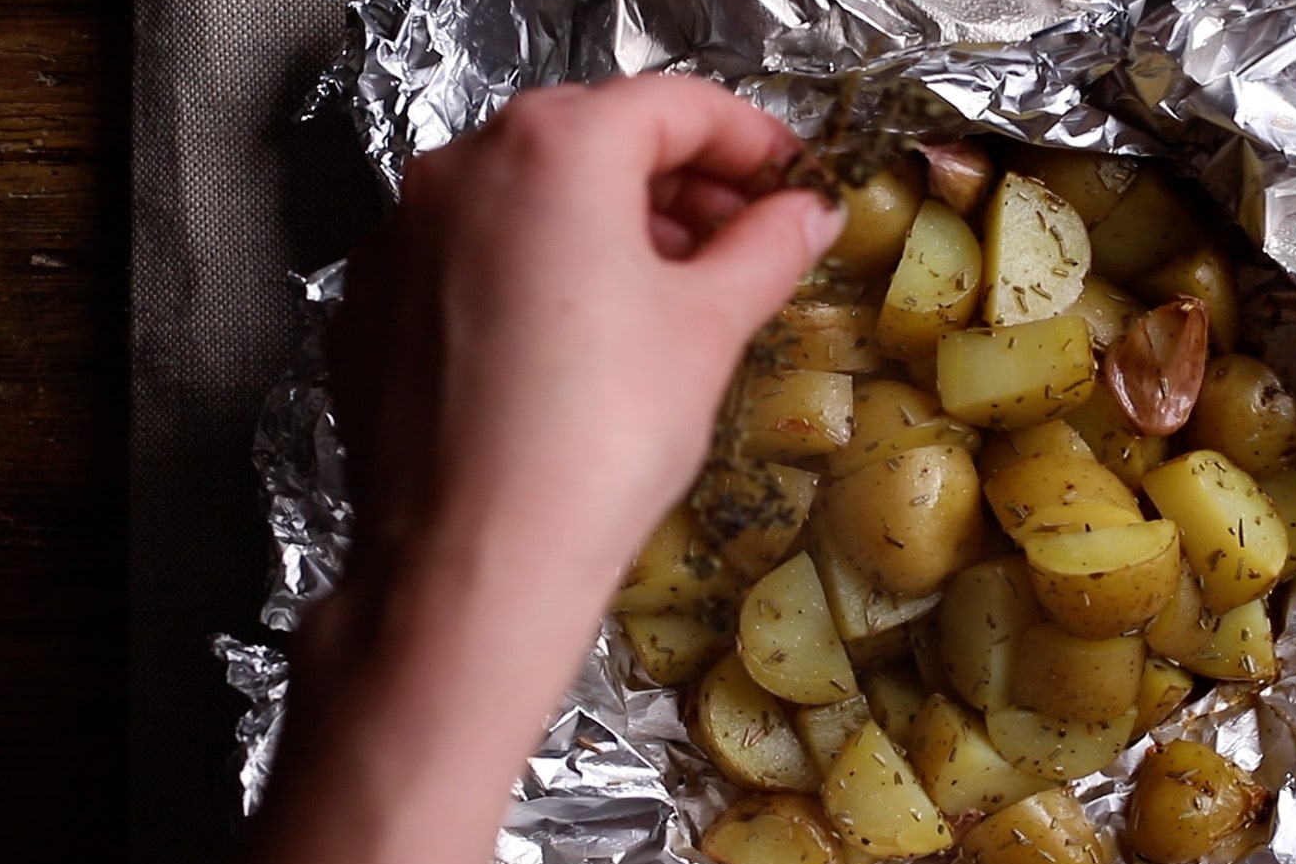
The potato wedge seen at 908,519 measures 4.6 centimeters across.
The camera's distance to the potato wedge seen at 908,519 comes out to 57.5 centimeters.
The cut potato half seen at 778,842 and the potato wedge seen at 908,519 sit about 11.0 centimeters from each other.
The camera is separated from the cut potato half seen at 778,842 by 58.9 centimeters.
